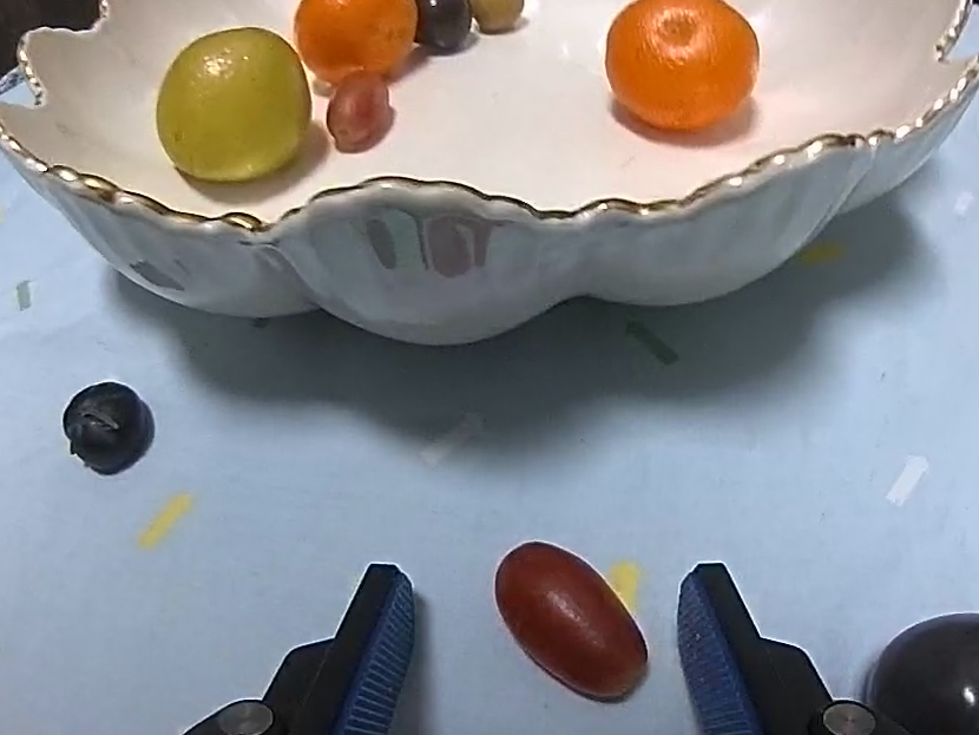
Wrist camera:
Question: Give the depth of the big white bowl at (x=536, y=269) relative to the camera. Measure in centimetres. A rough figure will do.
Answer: 11 cm

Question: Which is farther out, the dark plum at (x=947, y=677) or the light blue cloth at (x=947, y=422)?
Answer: the light blue cloth

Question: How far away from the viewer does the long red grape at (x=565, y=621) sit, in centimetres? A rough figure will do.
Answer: 11 cm

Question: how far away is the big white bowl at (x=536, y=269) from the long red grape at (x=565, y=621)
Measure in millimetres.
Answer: 56 mm

